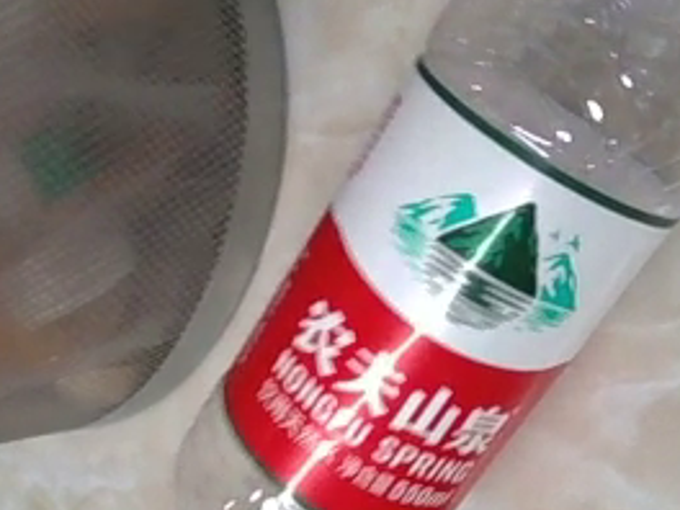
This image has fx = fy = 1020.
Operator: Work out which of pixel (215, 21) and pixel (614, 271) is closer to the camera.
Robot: Pixel (614, 271)
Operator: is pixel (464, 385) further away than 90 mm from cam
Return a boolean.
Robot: True
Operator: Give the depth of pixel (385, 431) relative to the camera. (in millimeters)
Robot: 211 mm
